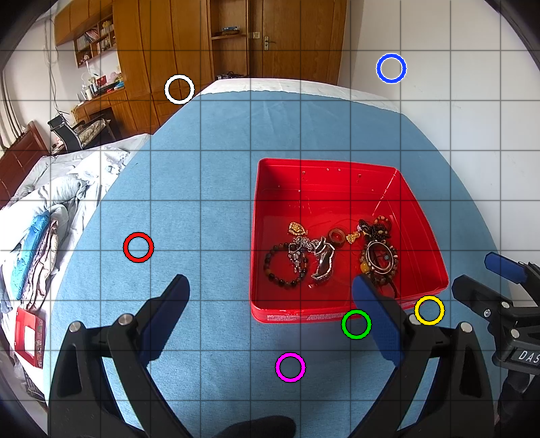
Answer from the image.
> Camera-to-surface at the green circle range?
21.9 centimetres.
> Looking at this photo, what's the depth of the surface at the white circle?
165.2 centimetres.
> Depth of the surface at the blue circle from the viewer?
83.4 centimetres.
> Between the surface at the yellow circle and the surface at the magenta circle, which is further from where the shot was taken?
The surface at the yellow circle.
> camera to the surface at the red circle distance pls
28.1 centimetres.
